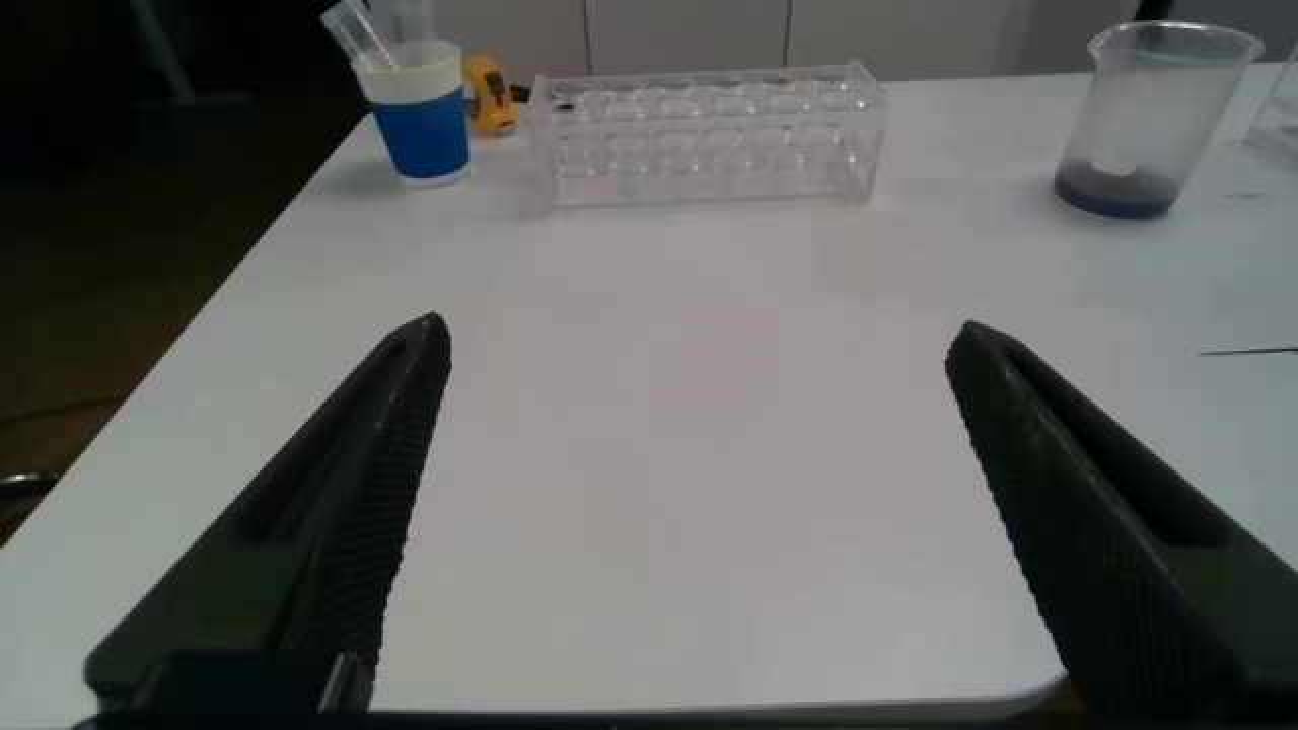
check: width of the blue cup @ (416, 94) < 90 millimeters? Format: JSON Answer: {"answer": true}
